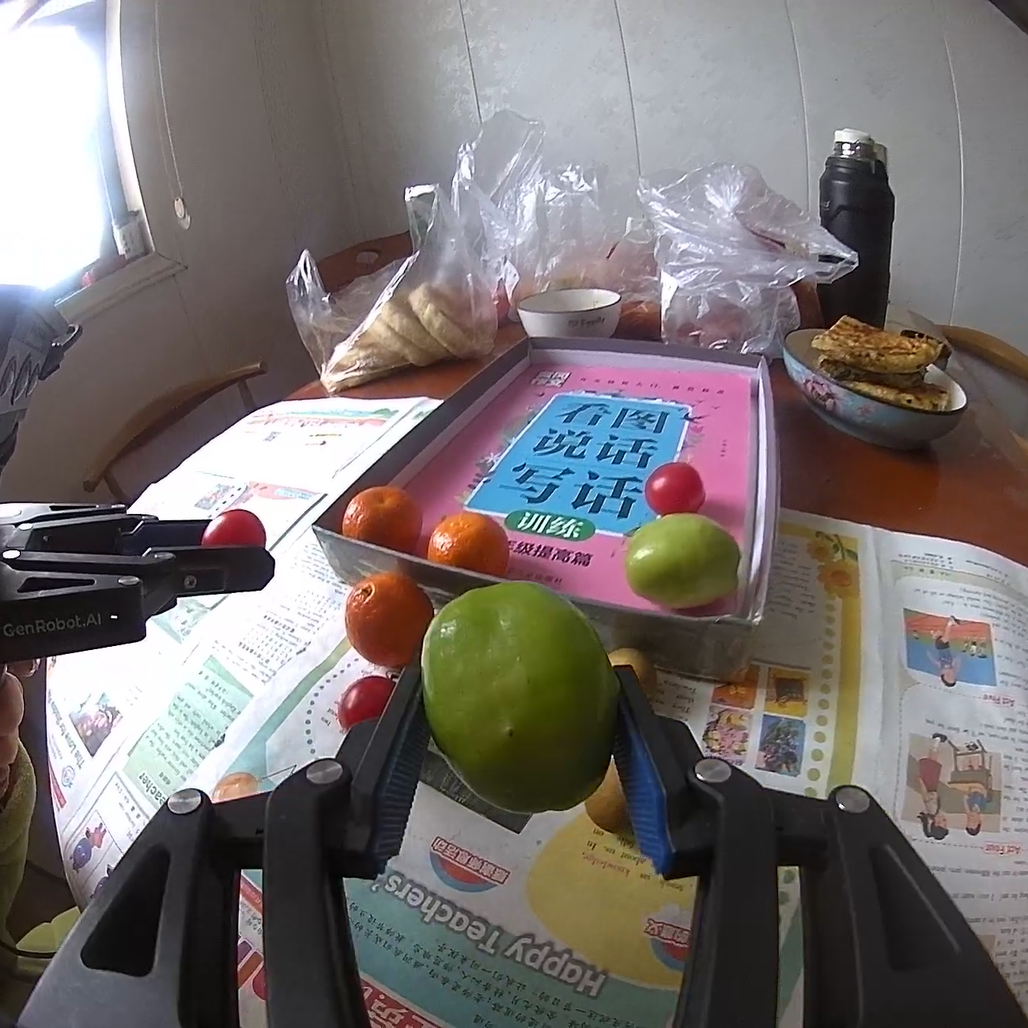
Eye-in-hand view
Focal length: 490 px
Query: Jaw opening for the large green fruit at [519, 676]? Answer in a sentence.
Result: To grasp the large green fruit at [519, 676], the gripper must open about 4.1 cm.
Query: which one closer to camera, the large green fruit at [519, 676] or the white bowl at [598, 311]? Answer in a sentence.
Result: Comparing the large green fruit at [519, 676] and the white bowl at [598, 311], the smaller distance from the camera belongs to the large green fruit.
